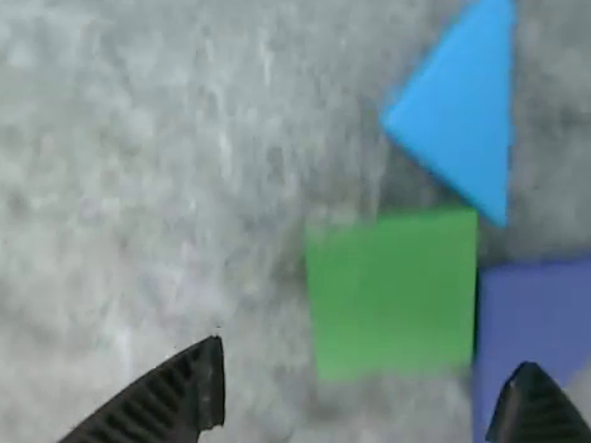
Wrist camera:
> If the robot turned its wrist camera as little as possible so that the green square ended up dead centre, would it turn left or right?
Right.
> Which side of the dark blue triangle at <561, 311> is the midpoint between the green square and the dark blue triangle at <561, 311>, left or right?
Left.
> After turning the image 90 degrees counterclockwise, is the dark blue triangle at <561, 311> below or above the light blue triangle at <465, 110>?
Above.
